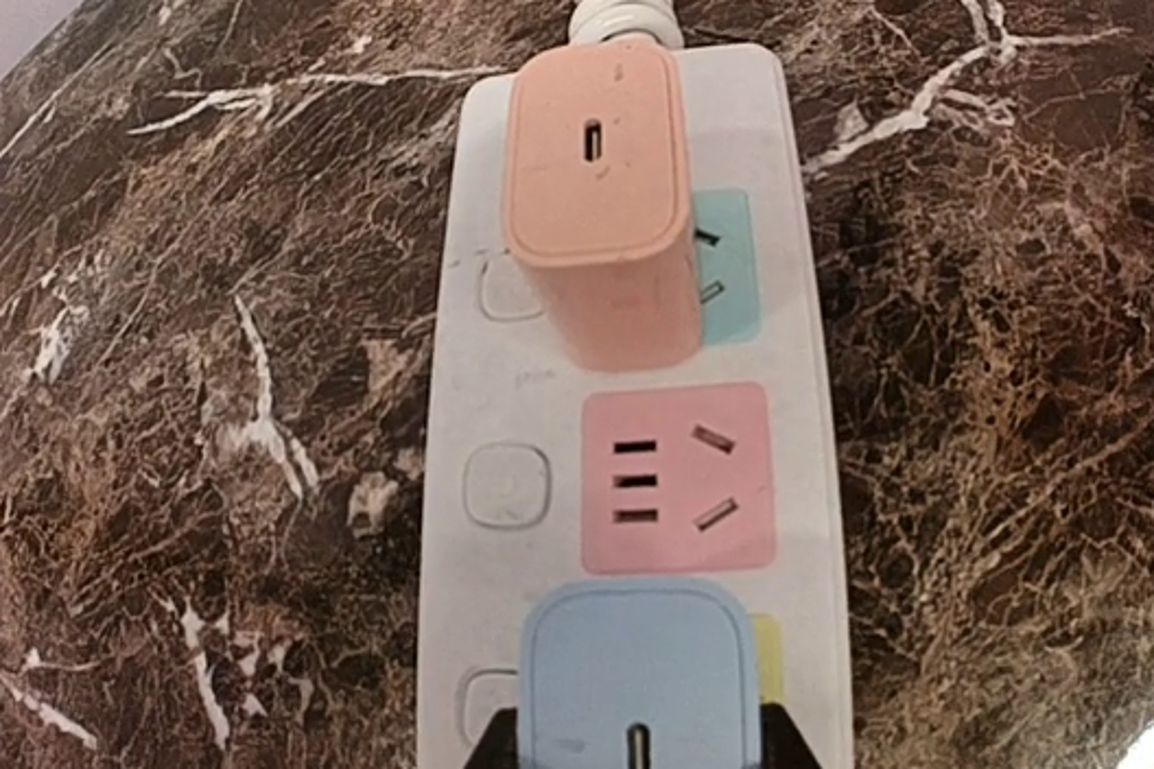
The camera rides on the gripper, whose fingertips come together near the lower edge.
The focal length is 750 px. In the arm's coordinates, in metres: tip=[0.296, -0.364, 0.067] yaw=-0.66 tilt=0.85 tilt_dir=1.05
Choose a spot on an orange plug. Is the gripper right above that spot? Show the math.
Orange plug: at (599, 202)
Where the gripper would land: (648, 742)
Offset right in the image ≈ -0.002 m
Offset up in the image ≈ 0.074 m
Image right, in the arm's axes = (cos(yaw), sin(yaw)) = (cos(-0.66), sin(-0.66)) = (0.790, -0.613)
Image up, in the arm's axes = (-sin(yaw), cos(yaw)) = (0.613, 0.790)
Move = offset right × image right + offset up × image up = -0.002 × (0.790, -0.613) + 0.074 × (0.613, 0.790) = (0.044, 0.060) m
Goal = tip + move = (0.296, -0.364) + (0.044, 0.060) = (0.340, -0.304) m
Length of the move = √(0.044² + 0.060²) = 0.074 m
Lined up (within 0.02 m)? 0.074 ≥ 0.02, so no
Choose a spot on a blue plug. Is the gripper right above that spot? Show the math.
Blue plug: at (639, 693)
Where the gripper would land: (648, 742)
Offset right in the image ≈ 0.002 m
Offset up in the image ≈ 0.008 m
Image right, in the arm's axes = (cos(yaw), sin(yaw)) = (cos(-0.66), sin(-0.66)) = (0.790, -0.613)
Image up, in the arm's axes = (-sin(yaw), cos(yaw)) = (0.613, 0.790)
Move = offset right × image right + offset up × image up = 0.002 × (0.790, -0.613) + 0.008 × (0.613, 0.790) = (0.006, 0.005) m
Goal = tip + move = (0.296, -0.364) + (0.006, 0.005) = (0.302, -0.359) m
Length of the move = √(0.006² + 0.005²) = 0.008 m
Lined up (within 0.02 m)? 0.008 < 0.02, so yes
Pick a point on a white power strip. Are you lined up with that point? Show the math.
White power strip: at (814, 322)
Where the gripper would land: (648, 742)
Offset right in the image ≈ 0.030 m
Offset up in the image ≈ 0.071 m
Image right, in the arm's axes = (cos(yaw), sin(yaw)) = (cos(-0.66), sin(-0.66)) = (0.790, -0.613)
Image up, in the arm's axes = (-sin(yaw), cos(yaw)) = (0.613, 0.790)
Move = offset right × image right + offset up × image up = 0.030 × (0.790, -0.613) + 0.071 × (0.613, 0.790) = (0.067, 0.038) m
Goal = tip + move = (0.296, -0.364) + (0.067, 0.038) = (0.363, -0.326) m
Length of the move = √(0.067² + 0.038²) = 0.077 m
Lined up (within 0.02 m)? 0.077 ≥ 0.02, so no
